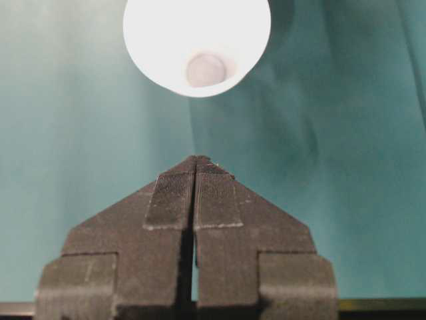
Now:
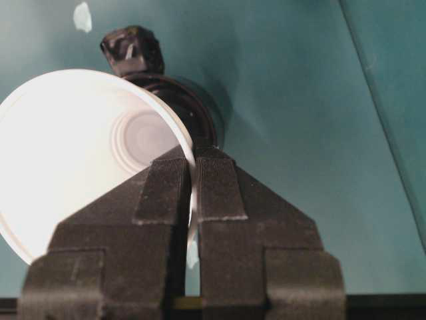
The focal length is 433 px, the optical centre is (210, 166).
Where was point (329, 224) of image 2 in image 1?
[339, 75]
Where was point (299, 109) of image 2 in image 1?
out of view
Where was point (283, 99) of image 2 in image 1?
out of view
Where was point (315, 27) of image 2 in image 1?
out of view
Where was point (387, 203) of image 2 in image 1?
[395, 66]
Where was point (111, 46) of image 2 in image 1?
out of view
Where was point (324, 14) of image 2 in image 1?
out of view
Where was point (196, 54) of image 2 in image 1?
out of view
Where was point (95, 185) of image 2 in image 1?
out of view
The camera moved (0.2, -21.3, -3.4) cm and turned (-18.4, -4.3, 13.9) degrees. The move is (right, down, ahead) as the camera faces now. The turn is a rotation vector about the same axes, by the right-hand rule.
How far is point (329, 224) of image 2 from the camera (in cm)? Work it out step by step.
Same point in image 1: (339, 75)
Lens distortion: small
With the camera's turn undone = (339, 75) rotated by (18.4, 4.3, -13.9) degrees = (348, -130)
Disparity in y = -130 - 224 = -354 px
Pixels from centre = -130 - 166 = -296 px
Depth = (focal length · move down - pixels from centre · move ahead) / disparity = (433 · (-21.3) - (-296) · (-3.4)) / (-354) = (-9222.9 - 1006.4) / (-354) = -10229.3 / (-354) = 28.9 cm
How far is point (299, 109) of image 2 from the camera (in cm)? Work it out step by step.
Same point in image 1: out of view, so can't triangulate
Depth ≈ 27.7 cm
